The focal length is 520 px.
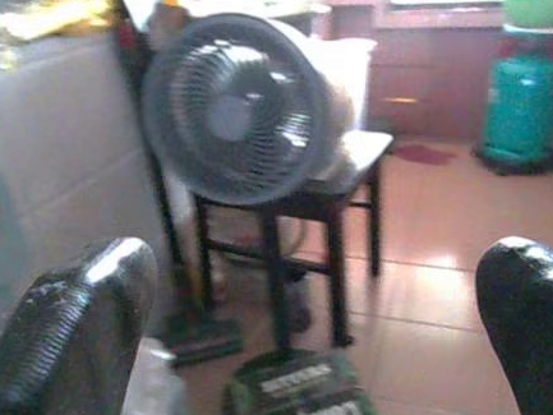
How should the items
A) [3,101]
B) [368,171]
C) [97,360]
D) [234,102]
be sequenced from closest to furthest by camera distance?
[97,360] → [234,102] → [3,101] → [368,171]

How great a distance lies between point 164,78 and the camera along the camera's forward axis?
2.329 feet

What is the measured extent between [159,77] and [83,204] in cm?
38.9

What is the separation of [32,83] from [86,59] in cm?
13.0

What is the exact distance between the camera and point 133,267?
91 millimetres

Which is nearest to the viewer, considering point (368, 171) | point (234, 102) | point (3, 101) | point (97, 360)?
point (97, 360)

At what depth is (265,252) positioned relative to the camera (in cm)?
91.2

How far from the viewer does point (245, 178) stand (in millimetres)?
719

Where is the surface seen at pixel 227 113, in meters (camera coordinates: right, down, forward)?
(-0.064, -0.123, 0.694)

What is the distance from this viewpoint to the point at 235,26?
659 millimetres

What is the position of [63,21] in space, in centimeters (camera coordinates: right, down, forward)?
(-36.9, -32.1, 92.3)

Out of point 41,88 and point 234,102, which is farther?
point 41,88

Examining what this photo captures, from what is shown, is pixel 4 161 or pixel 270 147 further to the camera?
pixel 4 161

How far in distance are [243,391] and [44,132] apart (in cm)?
57.4

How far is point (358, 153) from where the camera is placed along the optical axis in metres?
1.22

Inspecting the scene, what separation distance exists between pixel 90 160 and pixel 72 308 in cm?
99.2

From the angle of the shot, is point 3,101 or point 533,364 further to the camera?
point 3,101

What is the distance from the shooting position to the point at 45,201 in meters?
0.92

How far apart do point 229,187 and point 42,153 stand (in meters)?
0.39

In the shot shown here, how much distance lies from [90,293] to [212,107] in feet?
2.12

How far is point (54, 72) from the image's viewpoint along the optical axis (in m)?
0.92

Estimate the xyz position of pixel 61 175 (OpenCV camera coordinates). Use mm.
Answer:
(-384, -56, 943)

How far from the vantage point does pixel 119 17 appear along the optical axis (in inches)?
41.31
